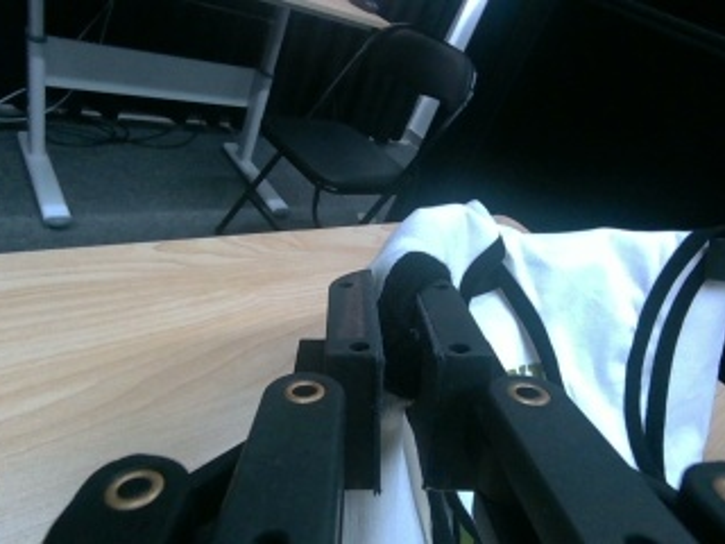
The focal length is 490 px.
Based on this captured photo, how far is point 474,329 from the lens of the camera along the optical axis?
86 mm

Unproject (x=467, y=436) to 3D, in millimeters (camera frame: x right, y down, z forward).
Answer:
(17, 26, 79)

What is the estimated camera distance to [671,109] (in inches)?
43.39

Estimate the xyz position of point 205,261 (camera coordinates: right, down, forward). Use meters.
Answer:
(-0.119, -0.008, 0.365)

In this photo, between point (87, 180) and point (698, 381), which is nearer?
point (698, 381)

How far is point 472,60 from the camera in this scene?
1403 millimetres

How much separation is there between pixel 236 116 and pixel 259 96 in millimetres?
495

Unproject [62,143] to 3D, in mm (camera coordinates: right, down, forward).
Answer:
(-1056, -450, 1672)

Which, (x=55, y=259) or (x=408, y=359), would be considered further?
(x=55, y=259)

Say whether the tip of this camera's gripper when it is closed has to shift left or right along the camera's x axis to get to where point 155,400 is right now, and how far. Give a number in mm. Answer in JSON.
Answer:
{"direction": "left", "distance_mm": 117}

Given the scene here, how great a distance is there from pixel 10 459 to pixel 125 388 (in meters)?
0.060

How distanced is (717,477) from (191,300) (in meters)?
0.313

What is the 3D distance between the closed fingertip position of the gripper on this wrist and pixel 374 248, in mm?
363

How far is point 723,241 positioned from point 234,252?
320 mm

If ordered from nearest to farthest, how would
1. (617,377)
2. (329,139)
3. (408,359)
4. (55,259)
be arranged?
(408,359) → (617,377) → (55,259) → (329,139)

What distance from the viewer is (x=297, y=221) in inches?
70.91

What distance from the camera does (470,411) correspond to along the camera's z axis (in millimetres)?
78

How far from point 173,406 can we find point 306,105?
2236 mm

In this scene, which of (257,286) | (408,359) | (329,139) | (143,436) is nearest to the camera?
(408,359)

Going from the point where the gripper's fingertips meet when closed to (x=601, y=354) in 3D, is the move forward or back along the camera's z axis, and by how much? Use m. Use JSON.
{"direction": "forward", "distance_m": 0.149}

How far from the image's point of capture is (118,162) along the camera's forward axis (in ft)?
5.633

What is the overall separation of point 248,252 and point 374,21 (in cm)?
142.5

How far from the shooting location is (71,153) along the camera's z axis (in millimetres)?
1655

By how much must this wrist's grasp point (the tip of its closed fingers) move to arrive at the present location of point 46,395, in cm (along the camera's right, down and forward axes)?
(-16.3, 5.4, 12.4)

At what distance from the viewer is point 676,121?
3.606ft

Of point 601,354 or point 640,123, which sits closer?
point 601,354

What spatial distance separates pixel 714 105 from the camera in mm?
1048
